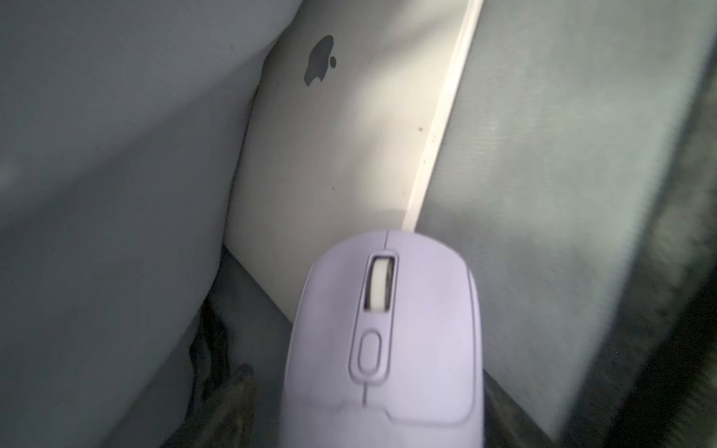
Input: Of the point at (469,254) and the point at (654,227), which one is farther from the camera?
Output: The point at (469,254).
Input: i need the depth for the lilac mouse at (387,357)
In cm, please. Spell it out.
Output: Seven centimetres.
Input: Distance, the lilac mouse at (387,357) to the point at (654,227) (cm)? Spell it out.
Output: Eight centimetres.
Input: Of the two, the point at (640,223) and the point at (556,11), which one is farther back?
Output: The point at (556,11).
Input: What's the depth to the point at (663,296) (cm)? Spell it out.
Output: Eight centimetres.
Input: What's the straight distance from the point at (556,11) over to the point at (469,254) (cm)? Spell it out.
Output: Nine centimetres.
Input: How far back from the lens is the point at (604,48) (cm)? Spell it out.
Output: Nine centimetres.
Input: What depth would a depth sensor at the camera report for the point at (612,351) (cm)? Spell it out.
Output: Eight centimetres.
